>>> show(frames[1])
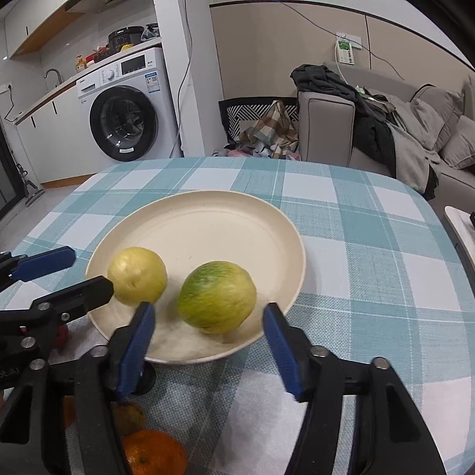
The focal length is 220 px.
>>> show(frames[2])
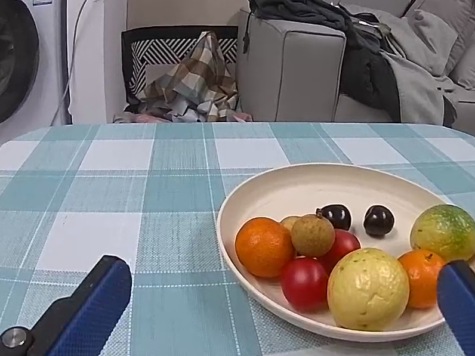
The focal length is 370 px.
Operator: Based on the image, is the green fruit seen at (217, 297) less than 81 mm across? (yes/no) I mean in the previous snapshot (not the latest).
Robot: yes
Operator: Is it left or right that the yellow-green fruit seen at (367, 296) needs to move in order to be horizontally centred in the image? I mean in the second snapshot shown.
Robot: left
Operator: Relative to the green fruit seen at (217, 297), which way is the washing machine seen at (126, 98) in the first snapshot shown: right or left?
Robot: left
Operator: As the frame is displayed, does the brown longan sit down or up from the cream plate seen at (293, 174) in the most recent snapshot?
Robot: down
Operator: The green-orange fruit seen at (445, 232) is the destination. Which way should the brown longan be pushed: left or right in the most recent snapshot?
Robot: right
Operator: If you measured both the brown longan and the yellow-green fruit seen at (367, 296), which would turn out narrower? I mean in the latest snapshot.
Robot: the brown longan
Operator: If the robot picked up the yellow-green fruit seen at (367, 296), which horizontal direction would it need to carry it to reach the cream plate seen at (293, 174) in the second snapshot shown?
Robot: left
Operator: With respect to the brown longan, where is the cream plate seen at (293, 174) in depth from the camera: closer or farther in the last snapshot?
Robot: farther
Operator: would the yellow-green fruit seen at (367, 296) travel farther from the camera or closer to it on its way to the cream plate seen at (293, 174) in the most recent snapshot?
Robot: farther
